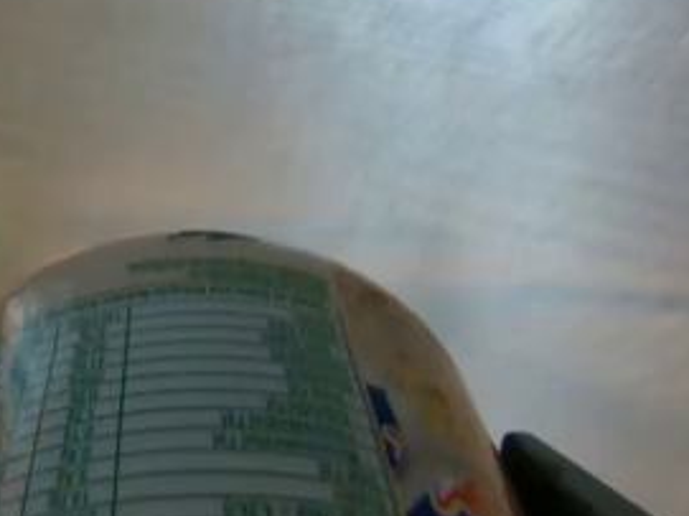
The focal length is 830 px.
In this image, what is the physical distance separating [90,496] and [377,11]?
0.099m

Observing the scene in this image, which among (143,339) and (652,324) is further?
(652,324)

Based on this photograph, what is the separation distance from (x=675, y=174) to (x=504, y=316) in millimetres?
70

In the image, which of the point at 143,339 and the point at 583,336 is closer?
the point at 143,339

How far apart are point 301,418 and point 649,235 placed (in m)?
0.124

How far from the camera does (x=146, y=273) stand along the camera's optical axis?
8.1 cm

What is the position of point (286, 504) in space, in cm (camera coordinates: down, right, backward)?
(1.9, -0.5, -6.3)

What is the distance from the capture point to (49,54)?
0.166 metres

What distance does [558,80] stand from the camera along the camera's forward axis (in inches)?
5.65

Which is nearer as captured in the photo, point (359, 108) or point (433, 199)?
point (359, 108)

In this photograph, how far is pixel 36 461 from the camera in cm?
6.5

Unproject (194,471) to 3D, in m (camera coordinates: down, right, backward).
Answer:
(0.017, -0.012, -0.064)

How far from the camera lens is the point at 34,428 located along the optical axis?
2.66 inches

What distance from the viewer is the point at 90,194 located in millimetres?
215

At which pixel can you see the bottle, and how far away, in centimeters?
(163,446), 6.5 centimeters

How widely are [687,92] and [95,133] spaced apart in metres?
0.122

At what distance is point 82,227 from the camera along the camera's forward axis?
0.772 ft

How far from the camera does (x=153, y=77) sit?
6.52 inches
